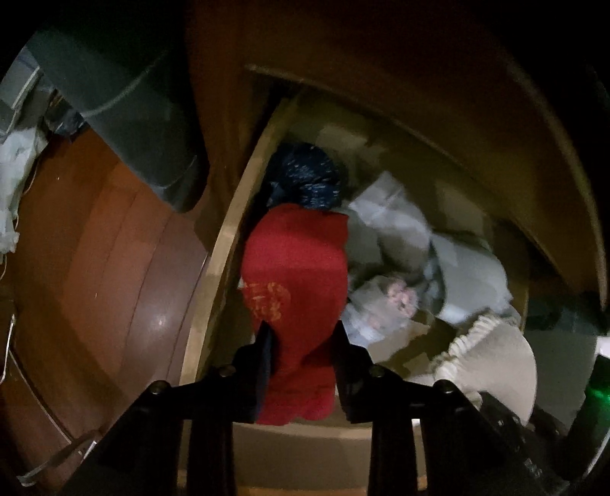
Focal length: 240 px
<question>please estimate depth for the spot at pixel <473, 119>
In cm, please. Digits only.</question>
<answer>6.2</answer>
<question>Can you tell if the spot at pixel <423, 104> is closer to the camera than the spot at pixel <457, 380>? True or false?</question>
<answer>true</answer>
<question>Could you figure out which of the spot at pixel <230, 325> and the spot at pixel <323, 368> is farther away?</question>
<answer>spot at pixel <230, 325></answer>
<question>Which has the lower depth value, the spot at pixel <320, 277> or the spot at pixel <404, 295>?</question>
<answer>spot at pixel <320, 277></answer>
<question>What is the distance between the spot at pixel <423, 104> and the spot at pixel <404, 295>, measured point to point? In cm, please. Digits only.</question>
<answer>13.1</answer>
